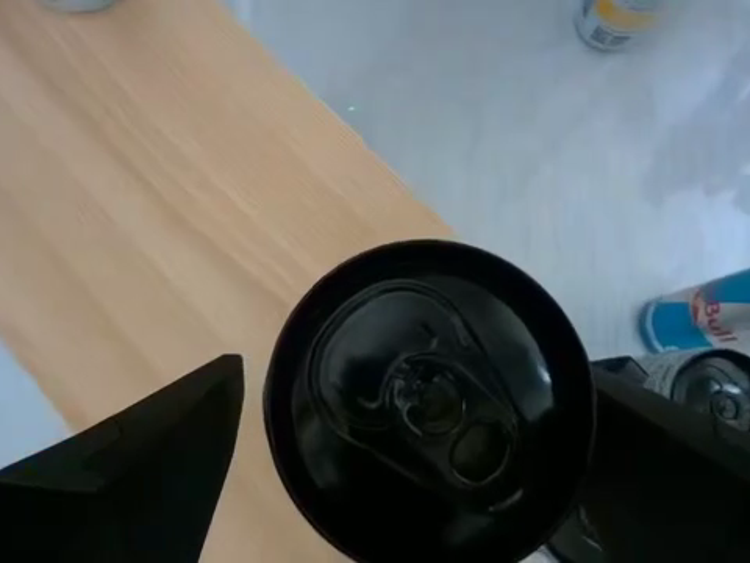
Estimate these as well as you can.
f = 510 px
The estimated depth of the black can located at <428, 402> from the camera is 8.8 centimetres.
Measured sideways from the fingers, the position of the black can located at <428, 402> is 0.5 centimetres right.
